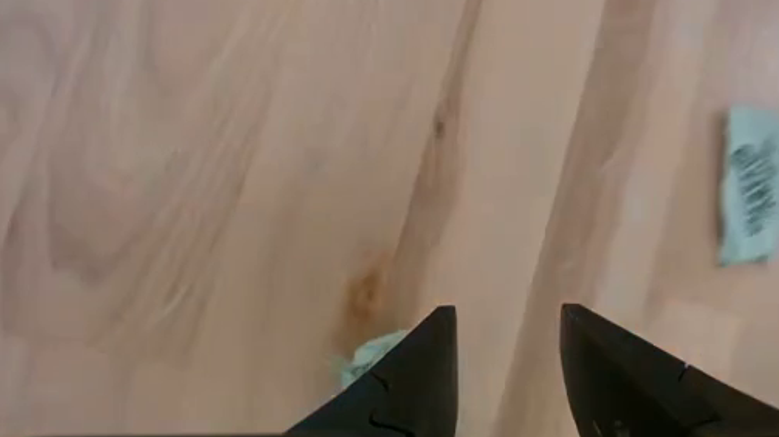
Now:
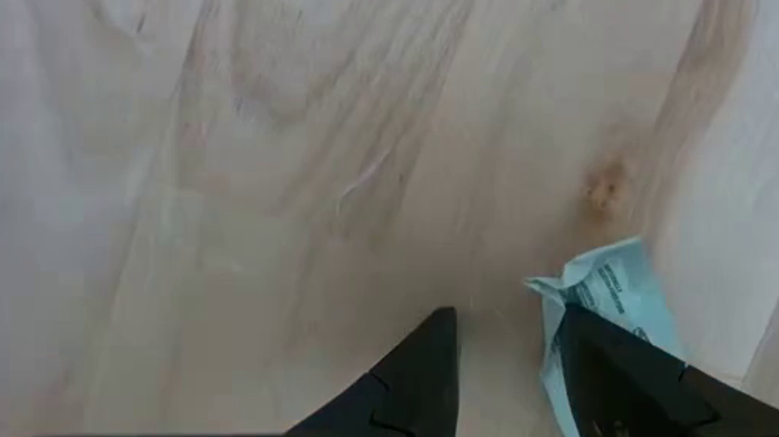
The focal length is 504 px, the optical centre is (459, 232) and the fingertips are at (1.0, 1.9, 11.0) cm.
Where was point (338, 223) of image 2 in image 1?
[149, 349]
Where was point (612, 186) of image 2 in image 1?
[370, 292]
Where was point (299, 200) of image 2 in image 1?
[113, 334]
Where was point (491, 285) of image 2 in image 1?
[284, 379]
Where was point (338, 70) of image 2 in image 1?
[142, 230]
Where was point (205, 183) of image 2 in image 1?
[27, 330]
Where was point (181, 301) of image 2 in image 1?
[9, 427]
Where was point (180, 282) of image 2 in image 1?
[7, 412]
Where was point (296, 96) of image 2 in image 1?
[107, 254]
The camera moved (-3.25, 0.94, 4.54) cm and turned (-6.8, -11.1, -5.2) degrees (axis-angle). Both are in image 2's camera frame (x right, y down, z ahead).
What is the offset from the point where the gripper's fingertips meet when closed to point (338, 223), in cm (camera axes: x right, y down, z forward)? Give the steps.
Match in image 1: (149, 349)
Lens distortion: small
With the camera's turn undone = (149, 349) rotated by (6.8, 11.1, 5.2) degrees = (269, 258)
Parallax in x = 269 - 338 = -69 px
Pixels from centre = 269 - 459 = -190 px
Depth = (focal length · move right - pixels from centre · move ahead) / parallax = (504 · (-3.25) - (-190) · 4.54) / (-69) = (-1638 - (-862.6)) / (-69) = -775.4 / (-69) = 11.2 cm
Right of the camera = (x - centre x) · depth / focal length = (338 - 459) · 11.2 / 504 = -2.7 cm
Down from the camera = (y - centre y) · depth / focal length = (223 - 232) · 11.2 / 504 = -0.2 cm
Offset = (right, down, depth) - fingertips = (-2.7, -0.2, 11.2) - (1.0, 1.9, 11.0) = (-3.7, -2.1, 0.2) cm
Between the fingers? no
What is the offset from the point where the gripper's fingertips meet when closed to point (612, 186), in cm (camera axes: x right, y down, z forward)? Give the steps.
Match in image 1: (370, 292)
Lens distortion: small
With the camera's turn undone = (370, 292) rotated by (6.8, 11.1, 5.2) degrees = (467, 228)
Parallax in x = 467 - 612 = -145 px
Pixels from centre = 467 - 459 = 8 px
Depth = (focal length · move right - pixels from centre · move ahead) / parallax = (504 · (-3.25) - 8 · 4.54) / (-145) = (-1638 - 36.32) / (-145) = -1674.32 / (-145) = 11.5 cm
Right of the camera = (x - centre x) · depth / focal length = (612 - 459) · 11.5 / 504 = 3.5 cm
Down from the camera = (y - centre y) · depth / focal length = (186 - 232) · 11.5 / 504 = -1.0 cm
Offset = (right, down, depth) - fingertips = (3.5, -1.0, 11.5) - (1.0, 1.9, 11.0) = (2.5, -2.9, 0.5) cm
Between the fingers? no
